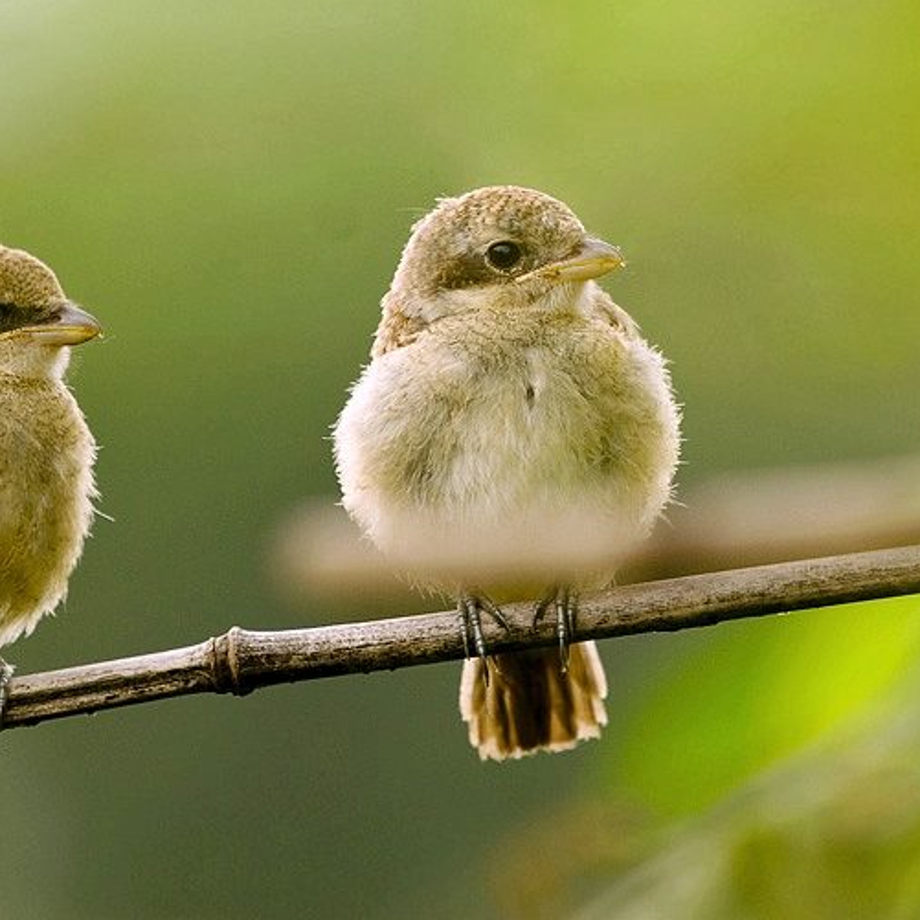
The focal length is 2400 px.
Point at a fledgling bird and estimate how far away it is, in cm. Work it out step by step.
Location: (511, 436)
Edge pixels: (494, 188), (527, 750)
Size in pixels = √((527 - 494)² + (750 - 188)²) = 563 px
True size ≈ 9.7 cm
Distance = focal length × true size / size in pixels = 2400 × 9.7 / 563 = 41.3 cm
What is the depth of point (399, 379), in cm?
42.0
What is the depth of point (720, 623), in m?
0.318
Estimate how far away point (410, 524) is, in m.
0.410
